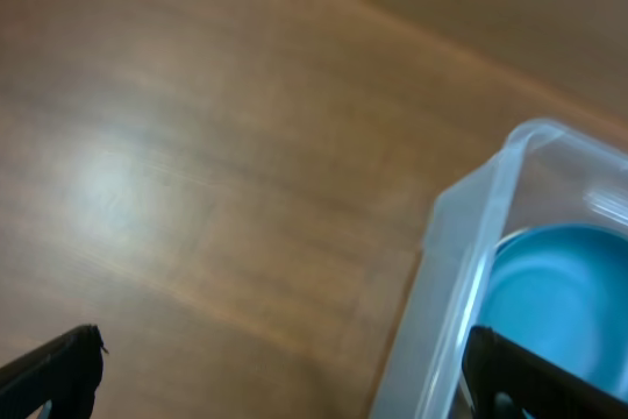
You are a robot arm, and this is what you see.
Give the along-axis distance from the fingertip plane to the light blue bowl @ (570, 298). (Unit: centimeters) 21.6 cm.
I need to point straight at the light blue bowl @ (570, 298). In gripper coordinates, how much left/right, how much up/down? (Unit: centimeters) 27.4 cm right, 16.2 cm down.
